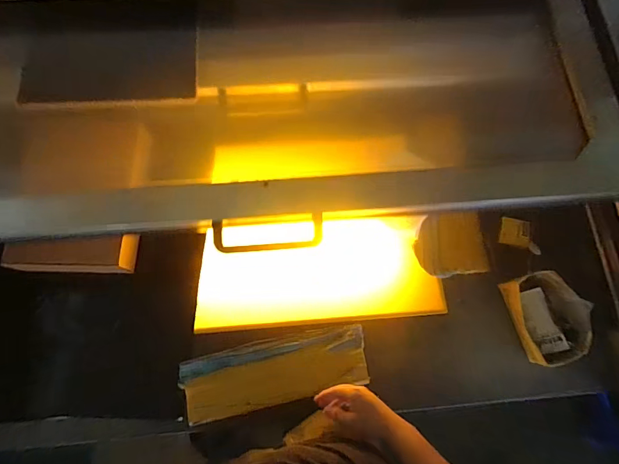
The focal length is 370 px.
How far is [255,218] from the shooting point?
0.686 m

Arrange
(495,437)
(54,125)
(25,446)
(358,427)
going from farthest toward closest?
(495,437) → (25,446) → (54,125) → (358,427)

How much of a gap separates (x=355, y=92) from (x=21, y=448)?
126.3 centimetres

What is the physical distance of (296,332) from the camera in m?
0.885

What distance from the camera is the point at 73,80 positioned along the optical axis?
86.3cm

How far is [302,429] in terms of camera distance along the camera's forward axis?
0.699 m

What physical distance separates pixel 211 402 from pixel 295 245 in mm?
430

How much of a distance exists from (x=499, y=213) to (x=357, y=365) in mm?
529

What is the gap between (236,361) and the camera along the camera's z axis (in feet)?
2.847

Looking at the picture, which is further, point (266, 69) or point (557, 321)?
point (266, 69)

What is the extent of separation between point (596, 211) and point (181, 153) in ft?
3.467

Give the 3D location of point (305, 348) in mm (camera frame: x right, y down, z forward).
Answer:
(-11, 272, 874)

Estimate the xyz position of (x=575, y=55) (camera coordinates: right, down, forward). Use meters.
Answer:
(0.605, -0.403, 0.848)

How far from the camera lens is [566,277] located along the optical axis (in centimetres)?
97.5

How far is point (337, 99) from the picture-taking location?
1.035m

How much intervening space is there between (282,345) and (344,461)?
0.389m

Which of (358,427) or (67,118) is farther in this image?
(67,118)

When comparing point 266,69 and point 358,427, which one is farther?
point 266,69

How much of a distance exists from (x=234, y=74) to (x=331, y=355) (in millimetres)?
784

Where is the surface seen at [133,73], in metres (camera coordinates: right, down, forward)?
(-0.457, -0.411, 0.950)

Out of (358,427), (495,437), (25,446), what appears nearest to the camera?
(358,427)

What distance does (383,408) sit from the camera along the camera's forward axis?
628 mm

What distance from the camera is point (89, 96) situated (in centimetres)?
89.9
